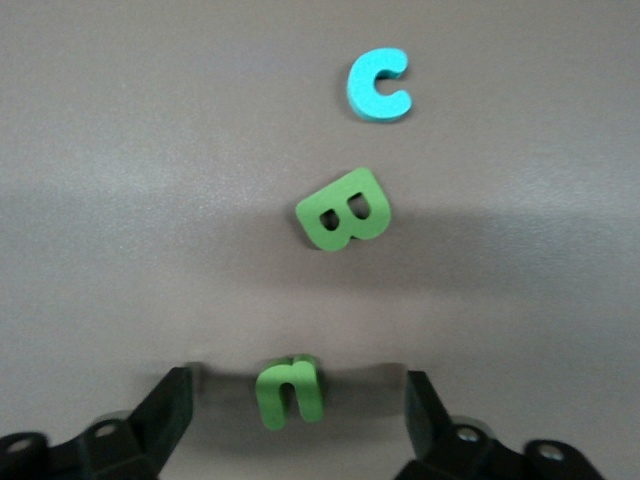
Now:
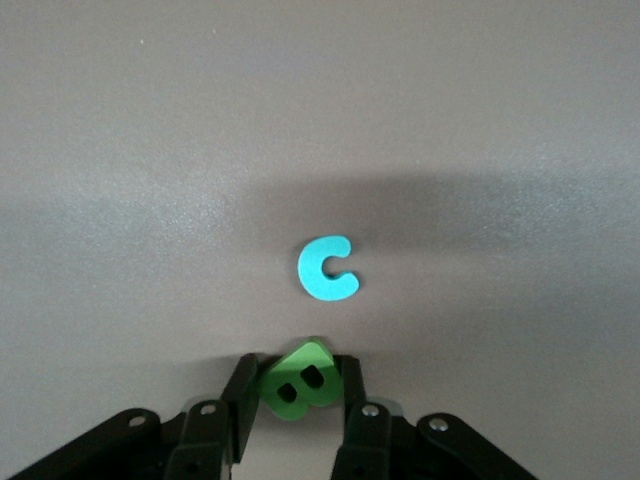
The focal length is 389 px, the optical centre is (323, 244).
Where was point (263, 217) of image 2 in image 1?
[314, 29]
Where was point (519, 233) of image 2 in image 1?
[582, 76]
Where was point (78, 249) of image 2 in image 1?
[108, 43]
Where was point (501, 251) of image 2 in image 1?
[561, 94]
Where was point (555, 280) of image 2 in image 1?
[615, 131]
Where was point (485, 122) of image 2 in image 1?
out of view
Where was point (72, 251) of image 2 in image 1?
[101, 45]
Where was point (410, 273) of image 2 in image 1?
[464, 107]
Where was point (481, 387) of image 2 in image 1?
[526, 240]
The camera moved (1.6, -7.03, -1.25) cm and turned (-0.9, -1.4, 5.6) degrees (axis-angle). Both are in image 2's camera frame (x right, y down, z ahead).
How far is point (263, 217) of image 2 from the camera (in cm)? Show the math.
Match in image 1: (314, 29)
Lens distortion: small
Without the rotation = (314, 29) rotated by (0.9, 1.4, -5.6) degrees = (302, 23)
Shift in y = 23 - 217 = -194 px
Pixels from centre = 23 - 244 = -221 px
Depth = (focal length * move down - pixels from centre * move ahead) / shift = (389 * (-7.03) - (-221) * (-1.25)) / (-194) = (-2734.67 - 276.25) / (-194) = -3010.92 / (-194) = 15.5 cm
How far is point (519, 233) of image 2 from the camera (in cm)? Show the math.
Match in image 1: (582, 76)
Lens distortion: small
Without the rotation = (582, 76) rotated by (0.9, 1.4, -5.6) degrees = (579, 40)
Shift in y = 40 - 233 = -193 px
Pixels from centre = 40 - 244 = -204 px
Depth = (focal length * move down - pixels from centre * move ahead) / shift = (389 * (-7.03) - (-204) * (-1.25)) / (-193) = (-2734.67 - 255) / (-193) = -2989.67 / (-193) = 15.5 cm
